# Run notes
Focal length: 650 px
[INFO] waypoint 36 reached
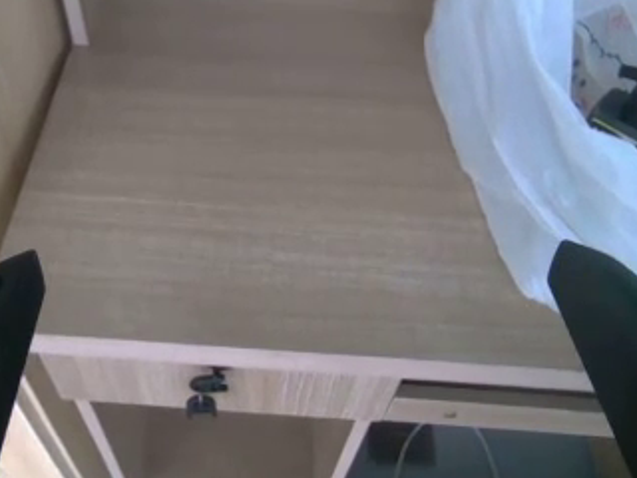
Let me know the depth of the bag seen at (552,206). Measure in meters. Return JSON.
{"answer_m": 0.445}
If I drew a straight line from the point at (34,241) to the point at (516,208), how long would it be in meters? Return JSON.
{"answer_m": 0.343}
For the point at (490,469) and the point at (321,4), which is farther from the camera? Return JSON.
{"answer": "point at (490,469)"}
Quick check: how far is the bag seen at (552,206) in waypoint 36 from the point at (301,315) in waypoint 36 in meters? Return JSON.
{"answer_m": 0.174}
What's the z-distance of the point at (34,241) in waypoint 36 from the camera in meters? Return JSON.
{"answer_m": 0.465}
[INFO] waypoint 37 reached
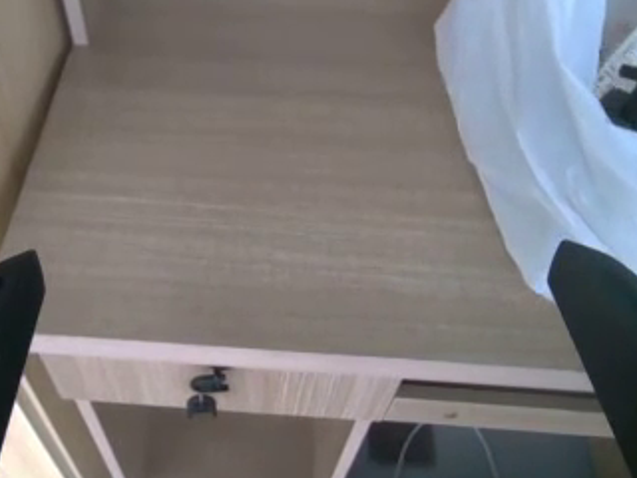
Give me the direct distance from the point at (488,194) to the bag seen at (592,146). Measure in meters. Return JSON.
{"answer_m": 0.121}
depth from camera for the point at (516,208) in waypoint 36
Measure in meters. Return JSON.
{"answer_m": 0.485}
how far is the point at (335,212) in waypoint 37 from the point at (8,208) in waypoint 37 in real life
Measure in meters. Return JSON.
{"answer_m": 0.261}
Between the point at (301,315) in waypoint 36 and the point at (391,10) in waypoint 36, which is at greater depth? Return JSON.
{"answer": "point at (391,10) in waypoint 36"}
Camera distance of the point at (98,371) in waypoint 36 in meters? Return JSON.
{"answer_m": 0.485}
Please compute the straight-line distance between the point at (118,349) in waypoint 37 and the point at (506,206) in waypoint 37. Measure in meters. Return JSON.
{"answer_m": 0.287}
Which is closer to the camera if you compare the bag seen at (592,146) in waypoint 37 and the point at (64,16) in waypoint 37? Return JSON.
{"answer": "bag seen at (592,146) in waypoint 37"}
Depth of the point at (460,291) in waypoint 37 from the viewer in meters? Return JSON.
{"answer_m": 0.487}
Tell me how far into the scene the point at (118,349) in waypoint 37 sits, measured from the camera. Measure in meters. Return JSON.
{"answer_m": 0.430}
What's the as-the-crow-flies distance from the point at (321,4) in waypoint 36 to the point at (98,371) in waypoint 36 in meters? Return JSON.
{"answer_m": 0.427}
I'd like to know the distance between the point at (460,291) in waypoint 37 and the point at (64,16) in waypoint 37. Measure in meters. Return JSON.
{"answer_m": 0.420}
